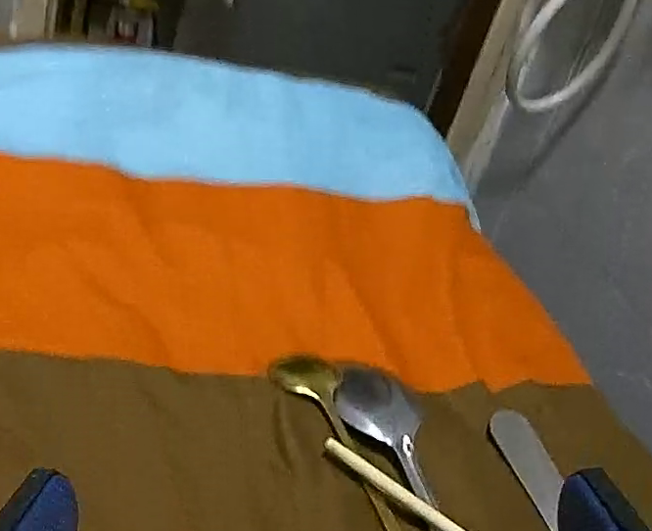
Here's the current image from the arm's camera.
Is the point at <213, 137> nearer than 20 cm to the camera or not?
no
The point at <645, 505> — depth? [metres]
0.227 m
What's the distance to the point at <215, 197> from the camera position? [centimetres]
32.4 cm
